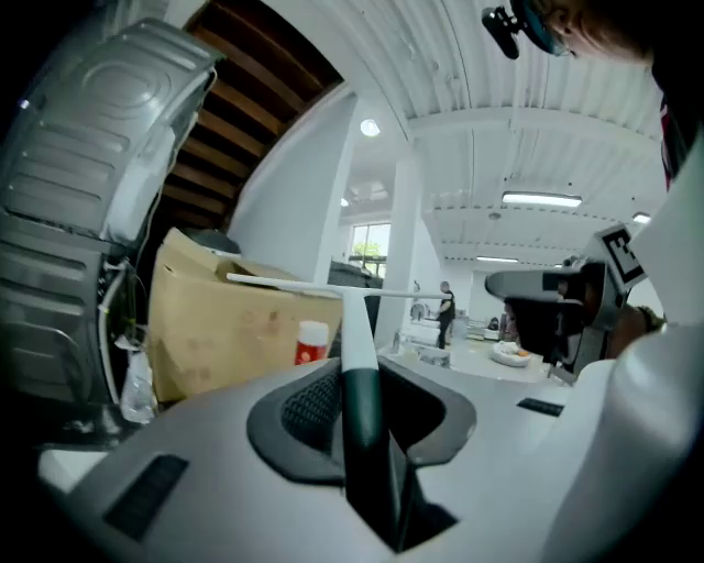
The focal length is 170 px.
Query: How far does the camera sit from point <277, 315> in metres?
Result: 0.39 m
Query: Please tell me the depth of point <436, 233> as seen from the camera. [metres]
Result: 3.82 m
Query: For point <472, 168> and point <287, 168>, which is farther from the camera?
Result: point <472, 168>
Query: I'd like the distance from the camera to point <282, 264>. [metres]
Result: 0.94 m
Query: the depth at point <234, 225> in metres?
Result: 1.64 m
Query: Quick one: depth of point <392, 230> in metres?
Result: 1.54 m
